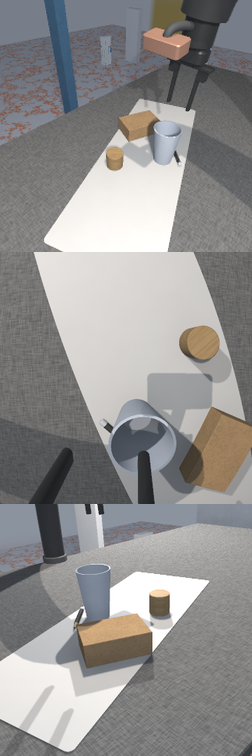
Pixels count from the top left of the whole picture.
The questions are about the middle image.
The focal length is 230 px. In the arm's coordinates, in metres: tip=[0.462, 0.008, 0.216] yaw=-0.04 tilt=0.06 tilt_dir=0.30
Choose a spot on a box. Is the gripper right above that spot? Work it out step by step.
Box: at (218, 451)
Where the gripper would land: (115, 389)
Error right in the picture ≈ 0.153 m
Error up in the picture ≈ -0.087 m
Picture right, in the arm's axes = (cos(yaw), sin(yaw)) = (cos(-0.04), sin(-0.04)) = (0.999, -0.040)
Picture up, in the arm's axes = (-sin(yaw), cos(yaw)) = (0.040, 0.999)
Move = error right × picture right + error up × picture up = 0.153 × (0.999, -0.040) + (-0.087) × (0.040, 0.999) = (0.149, -0.093) m
Goal = tip + move = (0.462, 0.008) + (0.149, -0.093) = (0.611, -0.085) m
Distance to move = √(0.149² + (-0.093)²) = 0.176 m
Lined up (within 0.02 m)? 0.176 ≥ 0.02, so no
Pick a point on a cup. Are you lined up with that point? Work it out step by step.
Cup: at (141, 437)
Where the gripper would land: (115, 389)
Error right in the picture ≈ 0.038 m
Error up in the picture ≈ -0.066 m
Picture right, in the arm's axes = (cos(yaw), sin(yaw)) = (cos(-0.04), sin(-0.04)) = (0.999, -0.040)
Picture up, in the arm's axes = (-sin(yaw), cos(yaw)) = (0.040, 0.999)
Move = error right × picture right + error up × picture up = 0.038 × (0.999, -0.040) + (-0.066) × (0.040, 0.999) = (0.035, -0.067) m
Goal = tip + move = (0.462, 0.008) + (0.035, -0.067) = (0.497, -0.059) m
Distance to move = √(0.035² + (-0.067)²) = 0.076 m
Lined up (within 0.02 m)? 0.076 ≥ 0.02, so no
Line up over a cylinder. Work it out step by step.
Cylinder: at (199, 342)
Where the gripper would land: (115, 389)
Error right in the picture ≈ 0.111 m
Error up in the picture ≈ 0.072 m
Picture right, in the arm's axes = (cos(yaw), sin(yaw)) = (cos(-0.04), sin(-0.04)) = (0.999, -0.040)
Picture up, in the arm's axes = (-sin(yaw), cos(yaw)) = (0.040, 0.999)
Move = error right × picture right + error up × picture up = 0.111 × (0.999, -0.040) + 0.072 × (0.040, 0.999) = (0.114, 0.067) m
Goal = tip + move = (0.462, 0.008) + (0.114, 0.067) = (0.576, 0.075) m
Distance to move = √(0.114² + 0.067²) = 0.132 m
Lined up already (within 0.02 m)? 0.132 ≥ 0.02, so no
